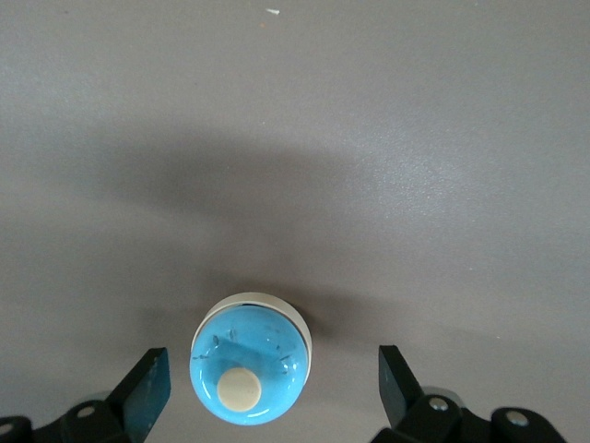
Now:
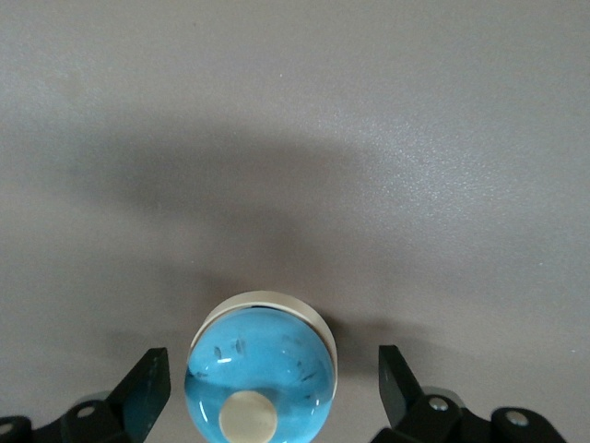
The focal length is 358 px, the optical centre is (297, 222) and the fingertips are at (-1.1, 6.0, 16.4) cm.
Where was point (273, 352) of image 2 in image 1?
[258, 339]
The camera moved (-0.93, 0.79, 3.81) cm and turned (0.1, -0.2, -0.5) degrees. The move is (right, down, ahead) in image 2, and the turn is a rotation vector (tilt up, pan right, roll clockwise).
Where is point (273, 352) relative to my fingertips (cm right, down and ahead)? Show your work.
Match in image 1: (258, 339)
Lens distortion: small
Without the rotation = (258, 339) rotated by (-0.1, 0.2, 0.5) degrees = (258, 339)
Shift in x = 258 - 273 = -15 px
Pixels from centre = 258 - 297 = -39 px
Depth = (focal length × move right - pixels from centre × move ahead) / shift = (358 × (-0.93) - (-39) × 3.81) / (-15) = (-332.94 - (-148.59)) / (-15) = -184.35 / (-15) = 12.3 cm
Right of the camera = (x - centre x) × depth / focal length = (273 - 297) × 12.3 / 358 = -0.8 cm
Down from the camera = (y - centre y) × depth / focal length = (352 - 222) × 12.3 / 358 = 4.5 cm
Offset = (right, down, depth) - fingertips = (-0.8, 4.5, 12.3) - (-1.1, 6.0, 16.4) = (0.3, -1.5, -4.1) cm
Would the fingertips close on that exact spot? no
